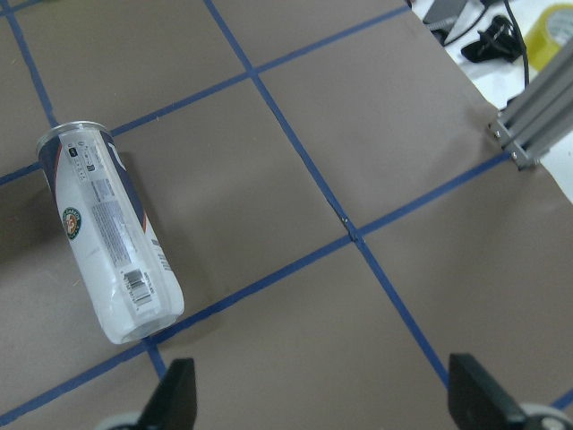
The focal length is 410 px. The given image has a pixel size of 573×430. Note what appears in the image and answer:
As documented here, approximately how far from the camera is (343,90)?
1.684 ft

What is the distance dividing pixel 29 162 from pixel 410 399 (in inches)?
18.96

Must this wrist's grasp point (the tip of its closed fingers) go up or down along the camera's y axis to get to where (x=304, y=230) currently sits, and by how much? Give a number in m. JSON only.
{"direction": "up", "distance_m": 0.040}

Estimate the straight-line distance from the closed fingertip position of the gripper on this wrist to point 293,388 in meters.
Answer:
0.265

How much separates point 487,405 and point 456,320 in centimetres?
33.4

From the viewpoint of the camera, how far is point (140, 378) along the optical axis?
0.400 meters

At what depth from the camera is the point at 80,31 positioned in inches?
20.73

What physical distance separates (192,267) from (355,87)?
29.4cm

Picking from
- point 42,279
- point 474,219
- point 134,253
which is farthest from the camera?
point 474,219

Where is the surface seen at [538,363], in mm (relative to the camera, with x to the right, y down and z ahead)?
(248, 152, 414)

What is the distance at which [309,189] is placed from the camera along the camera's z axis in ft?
1.538

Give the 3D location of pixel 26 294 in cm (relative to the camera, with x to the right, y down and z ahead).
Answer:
(-27.2, 8.4, 42.2)

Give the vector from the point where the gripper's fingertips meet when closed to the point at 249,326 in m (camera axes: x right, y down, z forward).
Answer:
(-0.054, 0.055, 0.259)

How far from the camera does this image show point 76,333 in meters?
0.411

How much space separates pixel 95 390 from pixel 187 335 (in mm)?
98

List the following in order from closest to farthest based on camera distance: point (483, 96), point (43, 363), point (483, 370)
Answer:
point (483, 370) → point (43, 363) → point (483, 96)

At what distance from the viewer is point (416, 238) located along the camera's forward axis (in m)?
0.454

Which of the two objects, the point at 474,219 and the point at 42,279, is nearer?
the point at 42,279

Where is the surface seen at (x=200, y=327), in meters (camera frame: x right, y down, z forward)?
(-0.092, 0.116, 0.417)

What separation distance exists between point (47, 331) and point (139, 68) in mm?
314

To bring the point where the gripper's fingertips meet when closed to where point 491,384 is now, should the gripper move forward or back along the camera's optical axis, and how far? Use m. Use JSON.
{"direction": "back", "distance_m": 0.038}

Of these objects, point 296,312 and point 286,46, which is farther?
point 286,46

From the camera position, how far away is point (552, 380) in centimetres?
40.9

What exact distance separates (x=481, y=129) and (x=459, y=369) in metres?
0.433

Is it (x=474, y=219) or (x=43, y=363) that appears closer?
(x=43, y=363)

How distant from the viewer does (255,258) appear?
0.441 meters

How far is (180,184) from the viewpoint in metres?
0.462
